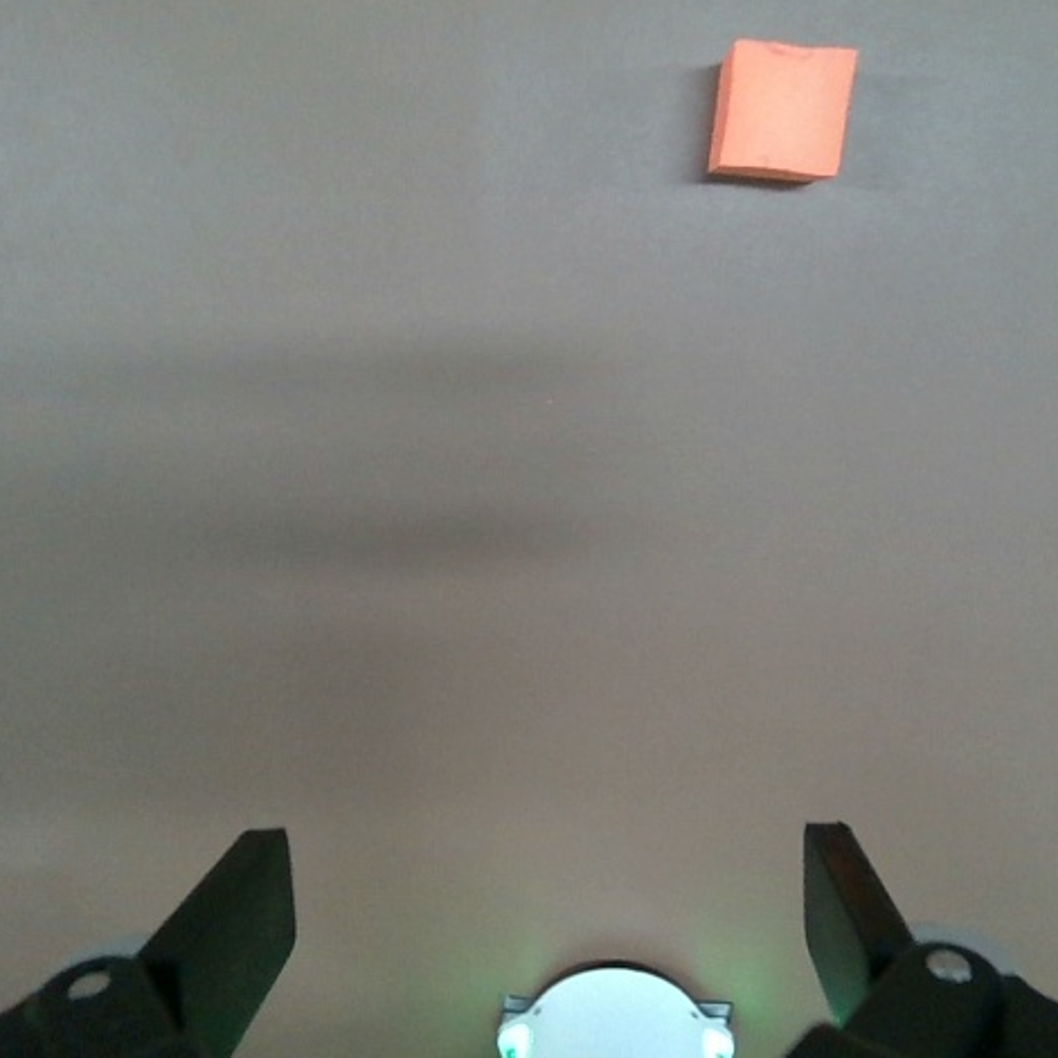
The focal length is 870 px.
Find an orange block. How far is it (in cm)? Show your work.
Pixel: (784, 100)
Endpoints: (719, 105), (845, 117)
Apparent size = sqrt((845 - 719)^2 + (117 - 105)^2) = 127 px
Physical size ≈ 6.5 cm
Distance = focal length * physical size / apparent size = 870 * 6.5 / 127 = 44.5 cm
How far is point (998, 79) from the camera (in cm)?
48.6
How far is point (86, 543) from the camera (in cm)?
59.4
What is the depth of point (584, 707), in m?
0.622
